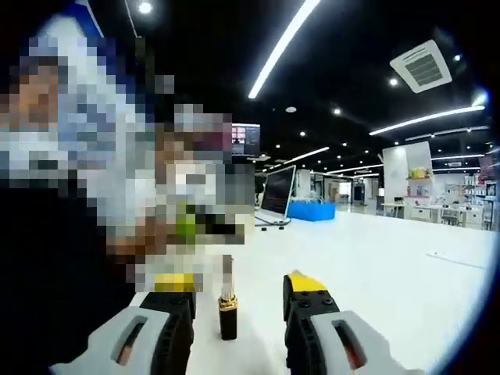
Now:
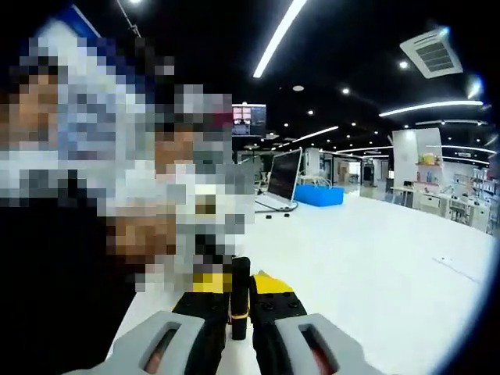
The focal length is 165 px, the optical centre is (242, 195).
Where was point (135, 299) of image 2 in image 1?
[134, 299]
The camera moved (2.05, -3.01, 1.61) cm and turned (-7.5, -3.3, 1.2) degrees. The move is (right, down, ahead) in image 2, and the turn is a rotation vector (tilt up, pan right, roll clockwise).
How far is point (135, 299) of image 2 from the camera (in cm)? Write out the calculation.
Match in image 1: (134, 299)
Lens distortion: too large to triangulate
Depth ≈ 15.8 cm
